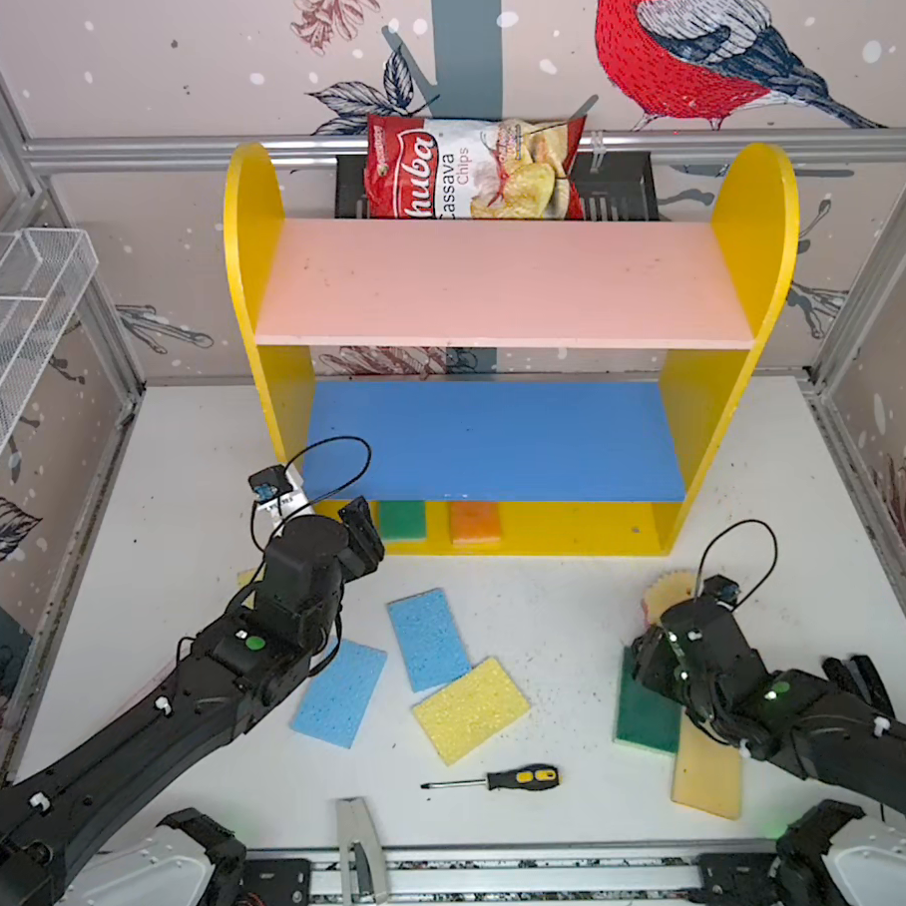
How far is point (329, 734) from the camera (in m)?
0.849
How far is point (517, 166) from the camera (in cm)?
87.6
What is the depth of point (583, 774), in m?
0.828
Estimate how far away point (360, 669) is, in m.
0.901
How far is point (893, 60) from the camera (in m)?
0.884
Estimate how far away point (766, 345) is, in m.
0.707
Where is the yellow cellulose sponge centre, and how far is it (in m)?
(473, 706), 0.870 m
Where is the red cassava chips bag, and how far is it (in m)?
(419, 169), 0.884 m
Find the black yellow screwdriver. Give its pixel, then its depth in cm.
(529, 776), 81.0 cm
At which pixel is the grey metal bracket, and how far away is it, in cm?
(355, 823), 77.7 cm
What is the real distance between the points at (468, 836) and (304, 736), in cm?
21.8
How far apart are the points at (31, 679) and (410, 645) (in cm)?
50.5
